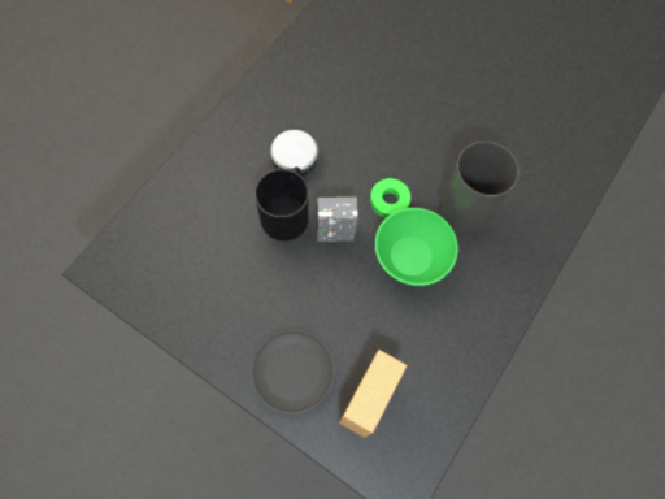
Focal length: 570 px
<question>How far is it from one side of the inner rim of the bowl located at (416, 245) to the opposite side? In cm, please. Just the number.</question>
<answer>13.1</answer>
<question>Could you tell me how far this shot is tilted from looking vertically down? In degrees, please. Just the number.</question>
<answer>21</answer>
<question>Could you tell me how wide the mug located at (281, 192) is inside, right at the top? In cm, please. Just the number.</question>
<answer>8.3</answer>
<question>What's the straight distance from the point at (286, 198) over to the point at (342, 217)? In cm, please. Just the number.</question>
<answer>15.9</answer>
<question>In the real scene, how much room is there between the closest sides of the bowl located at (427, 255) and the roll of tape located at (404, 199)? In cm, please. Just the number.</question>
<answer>2.4</answer>
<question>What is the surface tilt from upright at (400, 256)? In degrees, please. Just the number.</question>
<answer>90</answer>
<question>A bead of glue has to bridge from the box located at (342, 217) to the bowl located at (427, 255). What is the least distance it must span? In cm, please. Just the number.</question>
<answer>3.5</answer>
